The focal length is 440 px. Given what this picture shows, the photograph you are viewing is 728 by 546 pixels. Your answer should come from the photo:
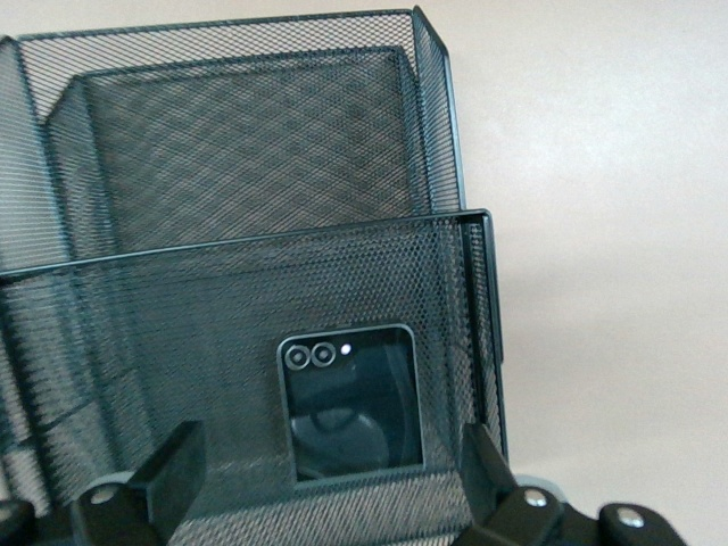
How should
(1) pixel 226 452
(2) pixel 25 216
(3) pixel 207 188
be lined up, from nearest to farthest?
(2) pixel 25 216
(3) pixel 207 188
(1) pixel 226 452

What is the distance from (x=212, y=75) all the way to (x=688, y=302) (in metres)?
0.459

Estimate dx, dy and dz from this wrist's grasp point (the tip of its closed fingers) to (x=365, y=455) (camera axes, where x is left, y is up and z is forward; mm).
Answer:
(-10, -37, 71)

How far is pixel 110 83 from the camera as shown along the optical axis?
1.064 ft

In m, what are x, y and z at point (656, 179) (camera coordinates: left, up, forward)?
(-0.258, 0.085, 0.388)

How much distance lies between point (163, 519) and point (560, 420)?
377 millimetres

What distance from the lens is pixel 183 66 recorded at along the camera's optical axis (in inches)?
12.85

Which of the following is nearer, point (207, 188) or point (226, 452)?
point (207, 188)

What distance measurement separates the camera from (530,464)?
40.7cm

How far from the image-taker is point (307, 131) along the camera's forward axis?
346mm

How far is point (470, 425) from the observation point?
14.3 cm

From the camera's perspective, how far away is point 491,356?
0.758ft

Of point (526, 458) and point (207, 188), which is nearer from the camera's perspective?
point (207, 188)

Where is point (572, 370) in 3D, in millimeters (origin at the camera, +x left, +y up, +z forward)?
(-188, -87, 401)

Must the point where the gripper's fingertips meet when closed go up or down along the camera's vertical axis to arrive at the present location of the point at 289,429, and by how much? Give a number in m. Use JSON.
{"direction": "down", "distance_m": 0.021}

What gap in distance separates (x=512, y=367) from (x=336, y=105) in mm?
271

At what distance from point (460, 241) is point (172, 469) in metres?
0.175

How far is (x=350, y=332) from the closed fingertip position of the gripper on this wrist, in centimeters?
7.0

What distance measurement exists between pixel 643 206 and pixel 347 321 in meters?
0.282

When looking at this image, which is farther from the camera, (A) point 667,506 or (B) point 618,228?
(A) point 667,506

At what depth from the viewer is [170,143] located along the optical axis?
0.335 meters

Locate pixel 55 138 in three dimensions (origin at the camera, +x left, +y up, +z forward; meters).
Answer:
(0.198, 0.087, 0.277)

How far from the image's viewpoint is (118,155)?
1.088 feet

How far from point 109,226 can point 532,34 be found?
37.2cm

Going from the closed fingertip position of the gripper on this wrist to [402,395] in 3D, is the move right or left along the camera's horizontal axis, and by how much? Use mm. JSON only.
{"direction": "right", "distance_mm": 29}

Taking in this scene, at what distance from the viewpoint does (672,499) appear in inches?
16.95

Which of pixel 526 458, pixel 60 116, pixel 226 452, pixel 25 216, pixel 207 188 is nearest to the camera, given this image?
pixel 25 216
